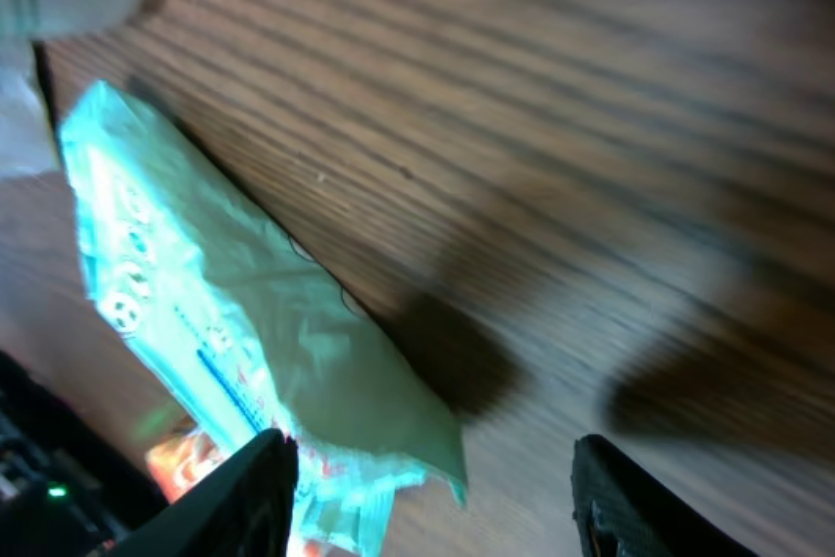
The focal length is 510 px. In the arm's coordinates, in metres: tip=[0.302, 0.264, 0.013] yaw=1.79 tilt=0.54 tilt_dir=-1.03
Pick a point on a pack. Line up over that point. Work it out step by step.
Pack: at (246, 321)
Where the gripper would land: (495, 383)
Gap right in the picture ~ -0.046 m
Gap up in the picture ~ 0.015 m
Picture right, in the arm's axes = (cos(yaw), sin(yaw)) = (cos(1.79), sin(1.79)) = (-0.217, 0.976)
Picture up, in the arm's axes = (-sin(yaw), cos(yaw)) = (-0.976, -0.217)
Move = gap right * picture right + gap up * picture up = -0.046 * (-0.217, 0.976) + 0.015 * (-0.976, -0.217) = (-0.005, -0.048) m
Goal = tip + move = (0.302, 0.264) + (-0.005, -0.048) = (0.297, 0.216) m
Length of the move = sqrt((-0.005)**2 + (-0.048)**2) = 0.048 m
Lined up already (within 0.02 m)? 0.048 >= 0.02, so no
